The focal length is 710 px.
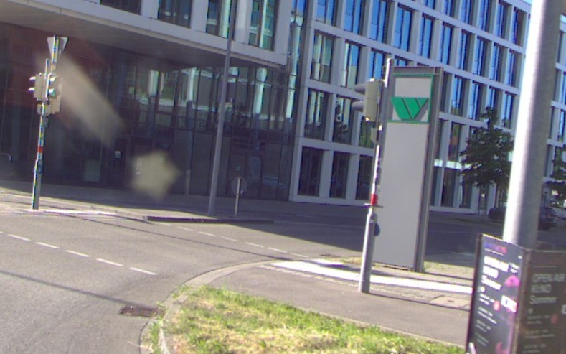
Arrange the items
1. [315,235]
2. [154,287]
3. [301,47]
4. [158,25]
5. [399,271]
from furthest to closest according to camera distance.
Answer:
[301,47]
[158,25]
[315,235]
[399,271]
[154,287]

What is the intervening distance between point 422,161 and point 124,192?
2178 cm

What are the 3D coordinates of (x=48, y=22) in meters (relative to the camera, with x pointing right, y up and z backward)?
(-9.53, 6.00, -28.13)

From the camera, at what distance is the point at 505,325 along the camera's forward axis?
4.27 metres

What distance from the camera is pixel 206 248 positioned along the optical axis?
14.6 meters

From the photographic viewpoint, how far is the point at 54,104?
16.8m

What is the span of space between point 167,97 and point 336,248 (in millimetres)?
19665

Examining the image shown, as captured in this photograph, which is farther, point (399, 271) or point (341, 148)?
point (341, 148)

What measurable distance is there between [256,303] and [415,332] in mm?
1909

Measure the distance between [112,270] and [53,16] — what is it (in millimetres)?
18894

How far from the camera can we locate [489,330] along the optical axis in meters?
4.38

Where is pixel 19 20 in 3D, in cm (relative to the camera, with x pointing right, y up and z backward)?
(-1070, 612, -2812)

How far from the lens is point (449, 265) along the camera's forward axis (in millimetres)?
17306

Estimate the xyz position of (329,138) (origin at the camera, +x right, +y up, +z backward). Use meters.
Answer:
(2.86, 2.31, -44.66)

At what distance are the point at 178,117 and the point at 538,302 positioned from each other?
33262mm

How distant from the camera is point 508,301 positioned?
4256 millimetres

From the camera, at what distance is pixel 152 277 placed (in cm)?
1012

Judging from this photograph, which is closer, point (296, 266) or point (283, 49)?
point (296, 266)

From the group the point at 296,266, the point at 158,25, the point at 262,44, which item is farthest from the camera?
the point at 262,44

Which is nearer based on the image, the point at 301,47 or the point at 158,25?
the point at 158,25

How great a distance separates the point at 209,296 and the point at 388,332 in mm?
2182

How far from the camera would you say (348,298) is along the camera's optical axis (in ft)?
34.1

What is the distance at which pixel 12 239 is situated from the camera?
11.6m
